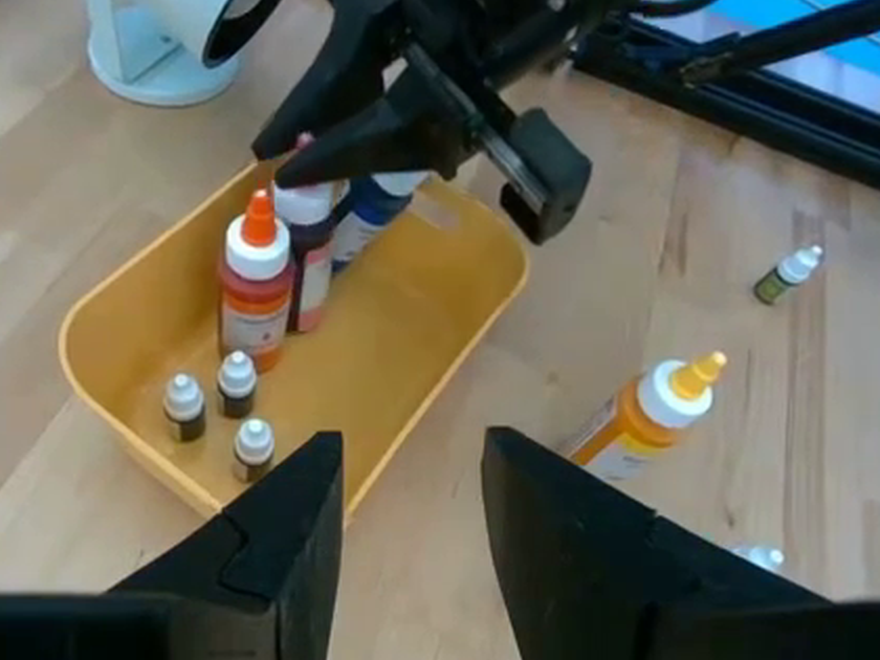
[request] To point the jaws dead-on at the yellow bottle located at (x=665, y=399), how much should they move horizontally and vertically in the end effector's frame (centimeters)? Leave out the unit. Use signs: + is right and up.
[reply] (12.6, -6.5)
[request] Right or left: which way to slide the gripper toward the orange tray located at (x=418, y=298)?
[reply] right
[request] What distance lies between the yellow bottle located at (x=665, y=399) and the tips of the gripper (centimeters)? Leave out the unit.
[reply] 22.1
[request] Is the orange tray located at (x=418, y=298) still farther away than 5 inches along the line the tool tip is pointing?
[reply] yes
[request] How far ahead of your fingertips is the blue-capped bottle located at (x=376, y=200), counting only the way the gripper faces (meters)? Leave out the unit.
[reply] 0.234
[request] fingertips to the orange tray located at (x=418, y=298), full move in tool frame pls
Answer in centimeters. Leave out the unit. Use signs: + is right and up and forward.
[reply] (3.1, -5.7, 29.6)
